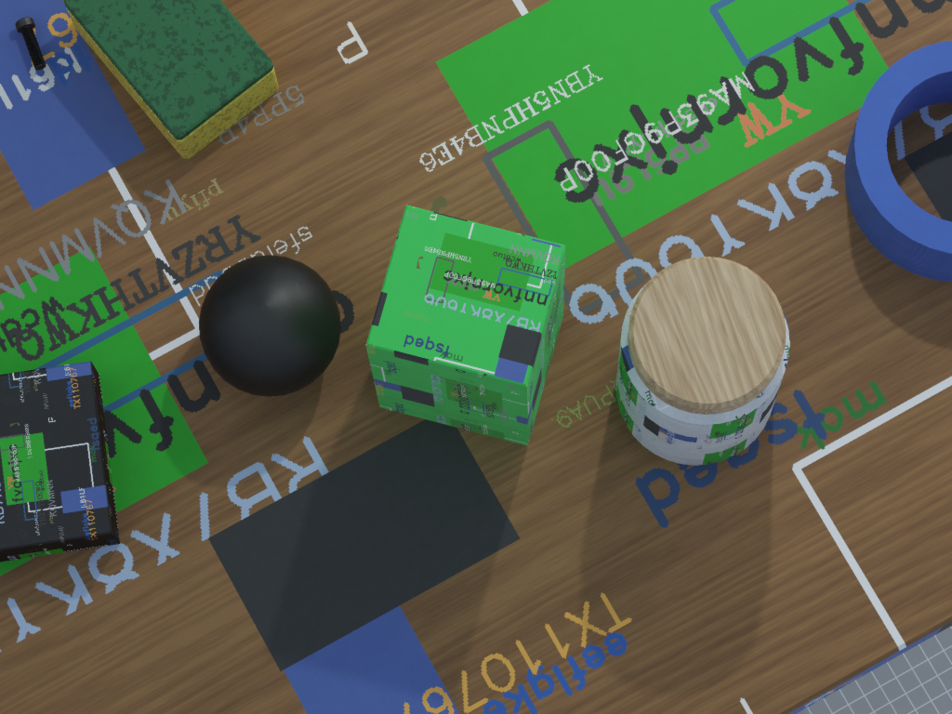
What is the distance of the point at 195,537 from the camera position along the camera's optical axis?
1.442 m

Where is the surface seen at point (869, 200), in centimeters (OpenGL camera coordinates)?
(18.5, 7.3, -142.7)

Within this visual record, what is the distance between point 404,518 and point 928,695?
709 millimetres

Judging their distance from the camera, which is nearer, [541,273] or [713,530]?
[541,273]

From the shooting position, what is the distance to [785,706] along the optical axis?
1418 mm

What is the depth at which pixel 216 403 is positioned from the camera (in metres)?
1.457

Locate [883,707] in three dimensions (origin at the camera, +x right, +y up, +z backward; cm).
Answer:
(27.4, -23.6, -204.5)

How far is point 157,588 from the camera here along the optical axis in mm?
1437

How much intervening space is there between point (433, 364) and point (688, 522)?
174 millimetres

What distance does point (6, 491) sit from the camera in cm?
142.0

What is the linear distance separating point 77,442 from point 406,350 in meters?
0.186

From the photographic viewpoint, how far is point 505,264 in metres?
1.342

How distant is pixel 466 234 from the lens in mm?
1345

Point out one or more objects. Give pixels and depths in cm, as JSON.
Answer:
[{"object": "bolt", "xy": [31, 41], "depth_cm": 149.6}, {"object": "ball", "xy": [270, 325], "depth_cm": 139.8}]

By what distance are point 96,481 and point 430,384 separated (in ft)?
0.555

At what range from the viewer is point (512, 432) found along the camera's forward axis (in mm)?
1429
